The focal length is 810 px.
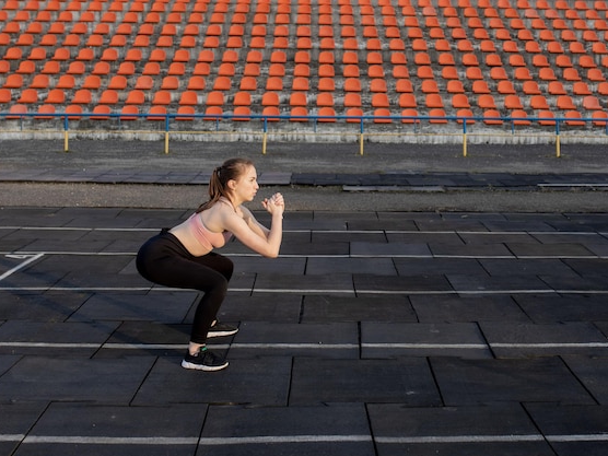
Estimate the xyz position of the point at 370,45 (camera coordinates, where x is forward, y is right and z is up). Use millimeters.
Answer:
(30921, 2541, 7015)

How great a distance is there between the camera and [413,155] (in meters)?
22.1

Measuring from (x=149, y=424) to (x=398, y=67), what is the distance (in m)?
26.1

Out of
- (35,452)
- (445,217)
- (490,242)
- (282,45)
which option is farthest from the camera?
(282,45)

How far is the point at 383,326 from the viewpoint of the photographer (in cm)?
709

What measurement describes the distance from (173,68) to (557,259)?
2161 cm

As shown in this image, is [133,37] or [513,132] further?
[133,37]

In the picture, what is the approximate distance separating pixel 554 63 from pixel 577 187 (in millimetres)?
15841

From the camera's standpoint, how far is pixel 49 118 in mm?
25962

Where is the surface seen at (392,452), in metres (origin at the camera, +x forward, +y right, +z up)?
(4.54, 0.50, -1.26)

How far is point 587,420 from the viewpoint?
4996 mm

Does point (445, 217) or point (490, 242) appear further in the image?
point (445, 217)

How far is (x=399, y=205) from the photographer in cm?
1414

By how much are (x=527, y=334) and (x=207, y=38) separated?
84.9ft

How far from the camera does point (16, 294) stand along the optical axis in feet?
26.5

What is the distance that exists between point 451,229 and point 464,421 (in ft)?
23.7

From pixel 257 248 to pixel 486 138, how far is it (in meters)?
20.8

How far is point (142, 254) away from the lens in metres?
5.82

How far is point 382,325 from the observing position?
712 cm

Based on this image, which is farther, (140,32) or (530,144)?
(140,32)

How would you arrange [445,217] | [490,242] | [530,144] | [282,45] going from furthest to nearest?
[282,45] > [530,144] > [445,217] > [490,242]

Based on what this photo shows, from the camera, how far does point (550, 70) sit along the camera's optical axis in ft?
97.7

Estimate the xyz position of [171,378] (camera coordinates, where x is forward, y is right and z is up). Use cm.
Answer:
(572, -94, -107)
